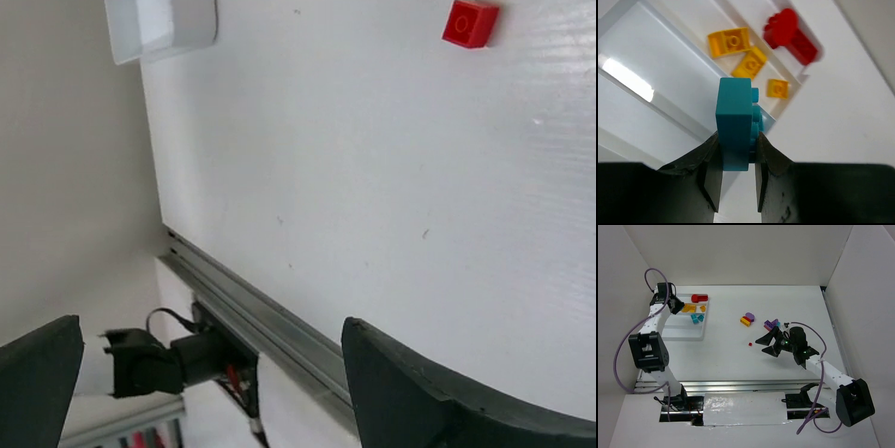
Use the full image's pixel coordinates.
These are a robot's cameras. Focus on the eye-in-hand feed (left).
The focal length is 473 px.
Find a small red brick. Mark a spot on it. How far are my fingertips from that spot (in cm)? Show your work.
Where the fingertips would meet: pixel (209, 327), depth ≈ 14.9 cm
Small red brick: pixel (470, 22), depth ≈ 19.5 cm
Forward = object depth - fingertip depth = 19.5 - 14.9 = 4.6 cm
Right of the fingertips ≈ 10.7 cm
Down from the fingertips ≈ -12.2 cm
Total distance = sqrt(forward^2 + right^2 + down^2) = sqrt(4.6^2 + 10.7^2 + (-12.2)^2) = 16.9 cm
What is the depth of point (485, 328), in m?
0.23
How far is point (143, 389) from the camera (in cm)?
53.3
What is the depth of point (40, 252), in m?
0.77
